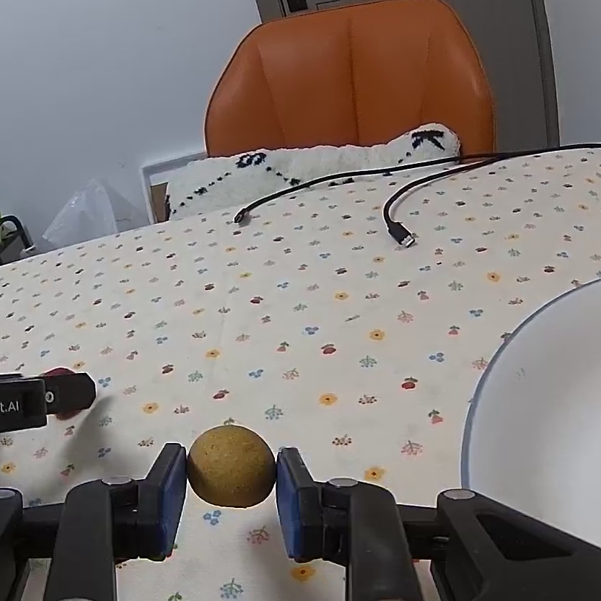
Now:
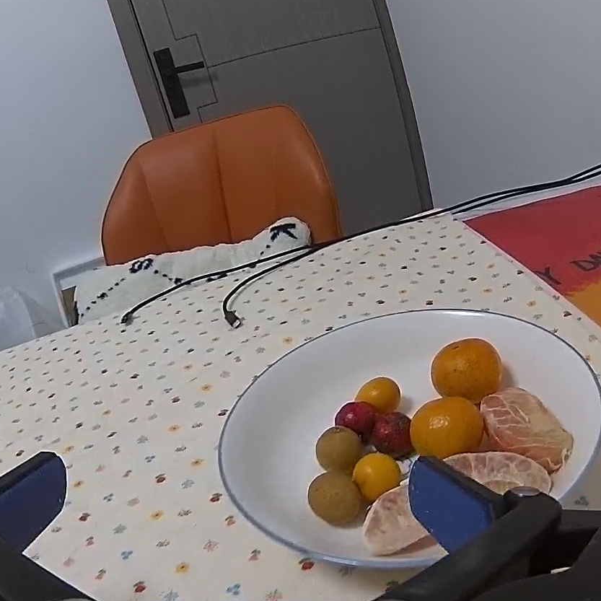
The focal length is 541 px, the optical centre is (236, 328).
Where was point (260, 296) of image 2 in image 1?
[433, 209]
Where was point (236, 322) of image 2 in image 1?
[406, 238]
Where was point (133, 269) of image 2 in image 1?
[241, 163]
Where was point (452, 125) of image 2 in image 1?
[594, 61]
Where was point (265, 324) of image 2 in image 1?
[450, 247]
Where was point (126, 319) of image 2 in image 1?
[241, 218]
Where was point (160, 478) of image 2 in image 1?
hidden
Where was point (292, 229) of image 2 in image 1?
[439, 138]
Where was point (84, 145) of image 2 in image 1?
[188, 32]
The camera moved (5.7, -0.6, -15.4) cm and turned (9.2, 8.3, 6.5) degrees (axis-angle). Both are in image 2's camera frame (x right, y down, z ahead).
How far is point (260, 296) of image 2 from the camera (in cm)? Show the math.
Match in image 1: (433, 209)
Lens distortion: too large to triangulate
Depth by eye ~ 55.4 cm
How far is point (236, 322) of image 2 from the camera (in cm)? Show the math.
Match in image 1: (406, 238)
Lens distortion: too large to triangulate
Depth by eye ~ 50.9 cm
